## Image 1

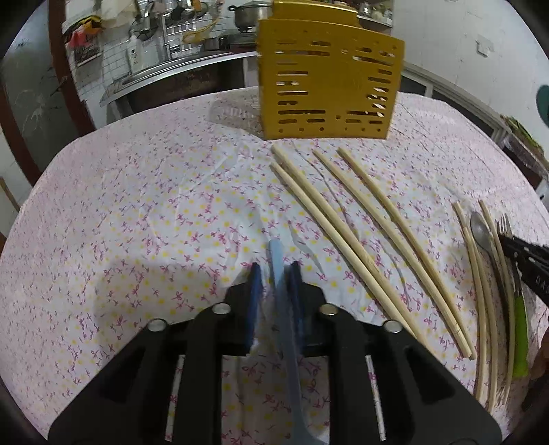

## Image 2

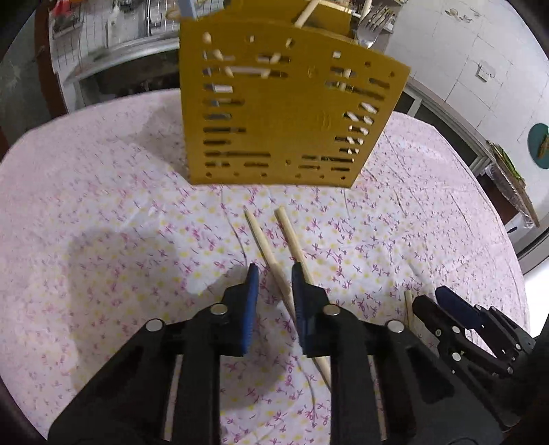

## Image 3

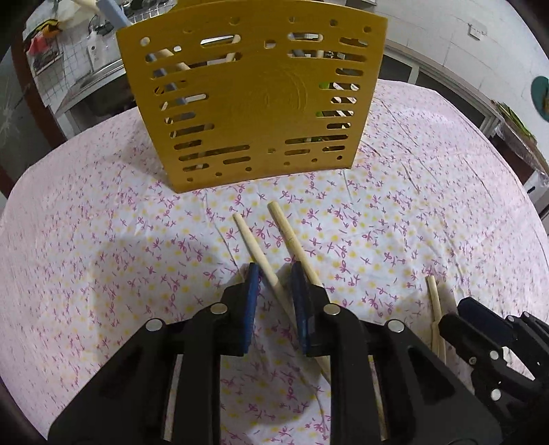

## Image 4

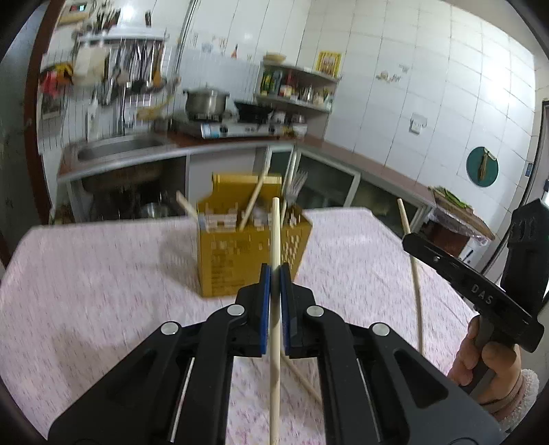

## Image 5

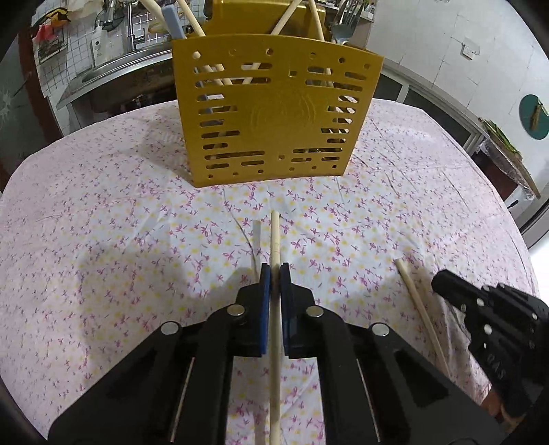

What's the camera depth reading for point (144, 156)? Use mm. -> roughly 194 mm
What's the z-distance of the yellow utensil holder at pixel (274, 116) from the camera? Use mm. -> roughly 143 mm
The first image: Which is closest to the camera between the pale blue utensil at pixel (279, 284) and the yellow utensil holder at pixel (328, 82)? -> the pale blue utensil
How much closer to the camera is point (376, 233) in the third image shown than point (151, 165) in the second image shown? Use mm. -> 35 mm
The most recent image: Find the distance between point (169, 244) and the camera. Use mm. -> roughly 146 mm
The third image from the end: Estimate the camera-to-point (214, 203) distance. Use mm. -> roughly 145 mm
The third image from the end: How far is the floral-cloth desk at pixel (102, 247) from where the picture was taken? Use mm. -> roughly 122 mm
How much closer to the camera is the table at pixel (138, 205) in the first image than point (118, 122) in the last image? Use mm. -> 82 mm
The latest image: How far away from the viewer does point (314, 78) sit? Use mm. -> roughly 122 mm
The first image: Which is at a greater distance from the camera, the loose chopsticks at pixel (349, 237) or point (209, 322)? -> the loose chopsticks at pixel (349, 237)
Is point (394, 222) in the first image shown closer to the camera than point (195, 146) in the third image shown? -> no
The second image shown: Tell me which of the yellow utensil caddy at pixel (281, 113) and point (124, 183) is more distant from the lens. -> point (124, 183)
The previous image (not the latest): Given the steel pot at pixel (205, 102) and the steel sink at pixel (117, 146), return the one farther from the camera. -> the steel pot
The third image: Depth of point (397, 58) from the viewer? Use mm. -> roughly 757 mm
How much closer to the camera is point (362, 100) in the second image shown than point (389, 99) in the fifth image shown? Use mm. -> 889 mm
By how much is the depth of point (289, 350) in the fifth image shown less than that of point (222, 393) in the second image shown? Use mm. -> 25 mm
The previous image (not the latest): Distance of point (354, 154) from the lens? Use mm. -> roughly 1676 mm
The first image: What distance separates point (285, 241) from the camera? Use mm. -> roughly 137 mm
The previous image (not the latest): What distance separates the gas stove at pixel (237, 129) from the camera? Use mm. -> roughly 1131 mm
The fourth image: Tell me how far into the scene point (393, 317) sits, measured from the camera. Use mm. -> roughly 314 mm
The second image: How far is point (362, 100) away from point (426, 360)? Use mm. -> roughly 153 mm
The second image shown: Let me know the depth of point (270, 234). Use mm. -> roughly 156 mm
